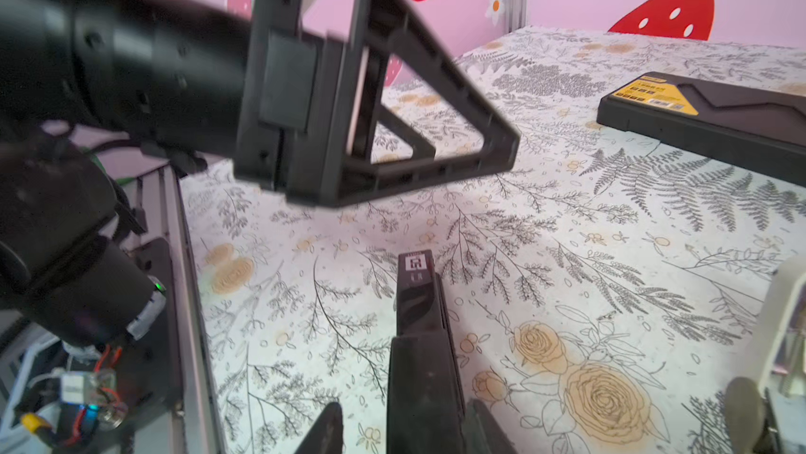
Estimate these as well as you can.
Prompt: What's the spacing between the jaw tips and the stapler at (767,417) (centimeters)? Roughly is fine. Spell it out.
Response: sixteen centimetres

